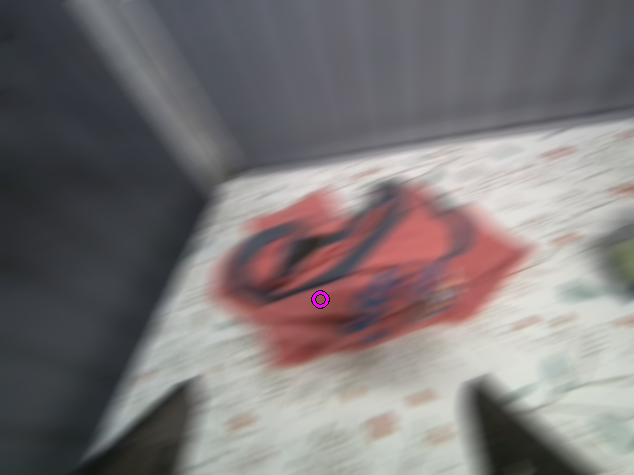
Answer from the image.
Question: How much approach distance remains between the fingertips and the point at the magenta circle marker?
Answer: 0.121 m

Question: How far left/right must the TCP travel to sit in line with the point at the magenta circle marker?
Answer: 0.006 m to the left

